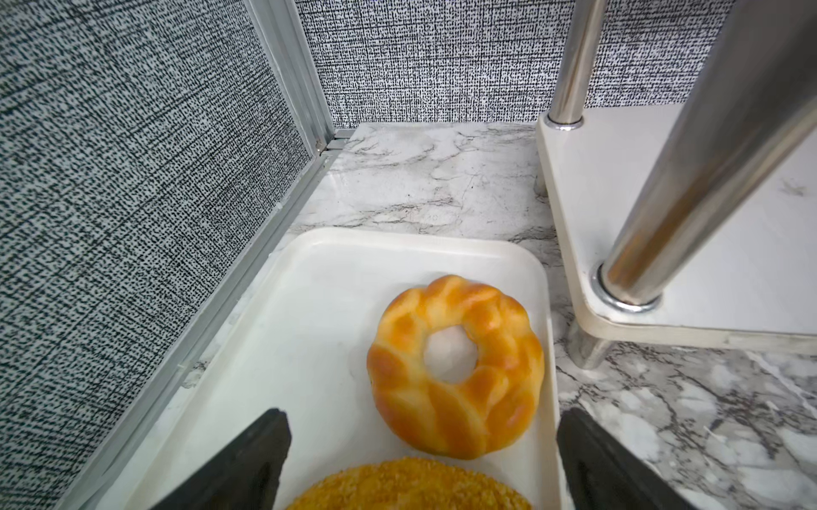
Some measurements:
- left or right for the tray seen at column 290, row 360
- Left
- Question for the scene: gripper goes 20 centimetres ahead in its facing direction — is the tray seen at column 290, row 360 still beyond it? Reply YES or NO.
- NO
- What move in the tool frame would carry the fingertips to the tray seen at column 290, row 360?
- 8.8 centimetres left, 6.1 centimetres down and 8.6 centimetres forward
